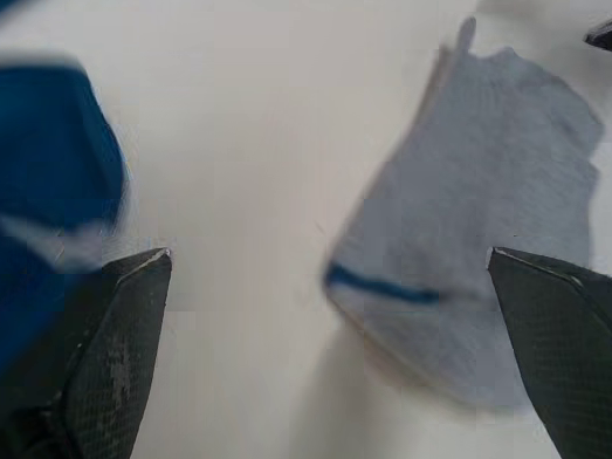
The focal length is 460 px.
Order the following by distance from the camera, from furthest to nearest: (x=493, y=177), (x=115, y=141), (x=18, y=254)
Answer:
(x=493, y=177) → (x=115, y=141) → (x=18, y=254)

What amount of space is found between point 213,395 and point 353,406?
0.04m

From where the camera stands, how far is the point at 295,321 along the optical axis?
0.418 feet

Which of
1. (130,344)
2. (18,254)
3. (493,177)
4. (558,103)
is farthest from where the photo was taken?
(558,103)

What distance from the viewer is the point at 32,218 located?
109mm

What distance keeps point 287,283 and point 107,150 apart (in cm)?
6.4

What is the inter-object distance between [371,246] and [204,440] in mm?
76

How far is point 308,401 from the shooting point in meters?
0.12

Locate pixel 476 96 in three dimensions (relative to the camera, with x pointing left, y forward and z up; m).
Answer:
(-0.079, 0.215, 0.061)

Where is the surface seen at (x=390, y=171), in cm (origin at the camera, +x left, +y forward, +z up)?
(-3.1, 17.0, 2.1)

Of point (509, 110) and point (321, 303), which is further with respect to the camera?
point (509, 110)

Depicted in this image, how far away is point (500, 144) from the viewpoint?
0.20 meters

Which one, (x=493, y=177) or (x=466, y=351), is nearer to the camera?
(x=466, y=351)

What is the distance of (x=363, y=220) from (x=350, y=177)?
18 mm

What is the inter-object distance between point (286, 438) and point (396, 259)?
6.5cm

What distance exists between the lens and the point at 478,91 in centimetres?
21.8

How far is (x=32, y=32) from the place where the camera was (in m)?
0.14

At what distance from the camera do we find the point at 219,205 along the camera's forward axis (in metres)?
0.14

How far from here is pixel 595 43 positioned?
20.7 centimetres

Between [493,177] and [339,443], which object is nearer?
[339,443]

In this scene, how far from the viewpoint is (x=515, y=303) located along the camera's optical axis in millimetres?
93

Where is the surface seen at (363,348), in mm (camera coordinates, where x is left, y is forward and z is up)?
(-16, 130, -33)

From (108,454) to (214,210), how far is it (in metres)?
0.08
